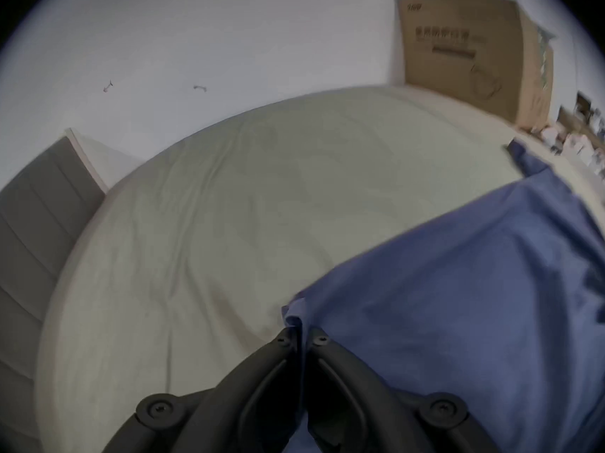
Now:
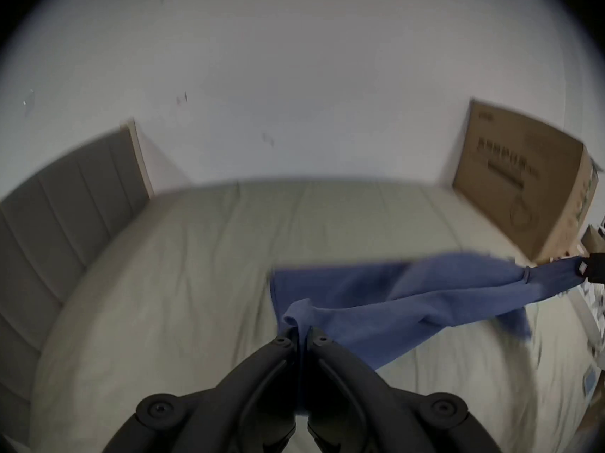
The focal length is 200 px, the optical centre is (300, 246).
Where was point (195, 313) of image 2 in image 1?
[139, 238]
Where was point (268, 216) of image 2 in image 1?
[212, 141]
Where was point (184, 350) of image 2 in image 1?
[126, 280]
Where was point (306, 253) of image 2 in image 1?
[255, 144]
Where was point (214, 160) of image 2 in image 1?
[154, 129]
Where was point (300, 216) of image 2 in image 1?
[245, 128]
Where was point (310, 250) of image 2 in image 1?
[259, 141]
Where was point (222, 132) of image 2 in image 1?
[153, 99]
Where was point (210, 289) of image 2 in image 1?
[154, 211]
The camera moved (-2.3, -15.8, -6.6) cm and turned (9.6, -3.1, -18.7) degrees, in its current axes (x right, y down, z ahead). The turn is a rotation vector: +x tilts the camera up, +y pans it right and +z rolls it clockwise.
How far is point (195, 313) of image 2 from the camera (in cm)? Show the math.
Match in image 1: (139, 238)
Lens distortion: too large to triangulate
Estimated depth ≈ 30.5 cm
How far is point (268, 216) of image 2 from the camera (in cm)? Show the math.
Match in image 1: (212, 141)
Lens distortion: too large to triangulate
Estimated depth ≈ 54.2 cm
